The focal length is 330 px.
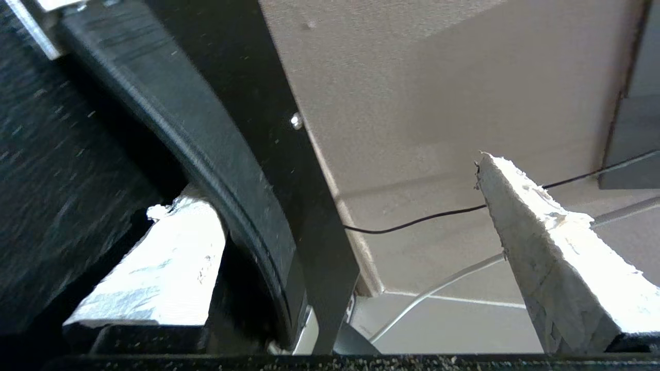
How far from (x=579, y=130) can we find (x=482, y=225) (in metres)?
0.148

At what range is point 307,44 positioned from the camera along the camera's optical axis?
0.289m

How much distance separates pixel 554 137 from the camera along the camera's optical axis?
0.905 ft

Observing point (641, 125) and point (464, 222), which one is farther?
point (464, 222)

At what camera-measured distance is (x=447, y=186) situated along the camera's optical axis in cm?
35.5

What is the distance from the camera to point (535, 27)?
0.734 ft

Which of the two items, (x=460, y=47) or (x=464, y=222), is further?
(x=464, y=222)

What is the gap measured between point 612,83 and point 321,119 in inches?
9.36

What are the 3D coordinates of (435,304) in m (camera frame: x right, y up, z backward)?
(0.150, -0.170, -0.477)

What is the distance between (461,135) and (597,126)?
10.1cm

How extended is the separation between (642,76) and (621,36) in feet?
0.113

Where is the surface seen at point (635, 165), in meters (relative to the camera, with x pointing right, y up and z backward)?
(0.250, 0.018, -0.269)

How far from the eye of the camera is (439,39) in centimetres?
25.1

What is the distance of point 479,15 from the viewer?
23.1cm

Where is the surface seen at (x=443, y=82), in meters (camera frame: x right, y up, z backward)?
(0.093, 0.087, -0.274)

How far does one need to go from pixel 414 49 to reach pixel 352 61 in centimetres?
5.4

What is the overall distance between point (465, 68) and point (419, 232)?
220mm

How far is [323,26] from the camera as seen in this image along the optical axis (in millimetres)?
274

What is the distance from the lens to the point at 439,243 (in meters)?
0.423

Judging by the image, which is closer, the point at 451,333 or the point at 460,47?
the point at 460,47

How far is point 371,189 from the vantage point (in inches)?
15.73
